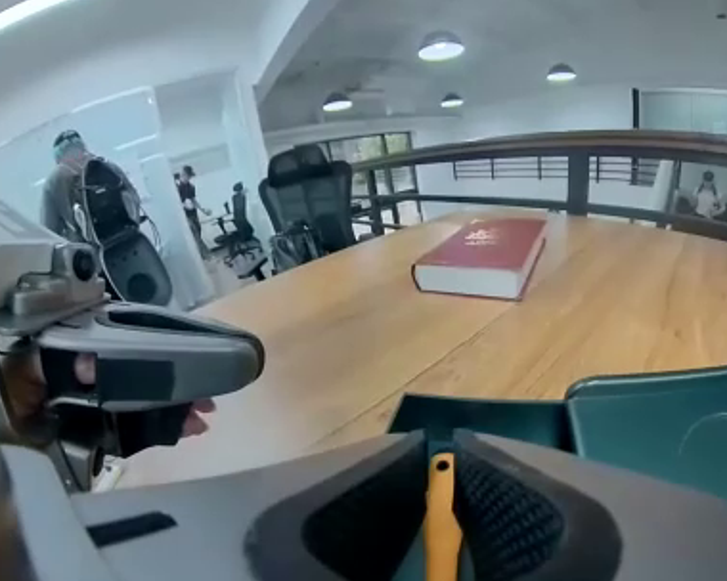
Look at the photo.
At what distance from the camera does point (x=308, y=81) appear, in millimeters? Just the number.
4424

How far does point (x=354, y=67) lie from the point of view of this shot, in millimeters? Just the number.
4333

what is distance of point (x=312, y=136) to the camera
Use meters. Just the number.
4.90

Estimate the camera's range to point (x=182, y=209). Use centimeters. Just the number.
295

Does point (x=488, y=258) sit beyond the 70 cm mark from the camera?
no

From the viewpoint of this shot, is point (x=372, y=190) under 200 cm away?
yes

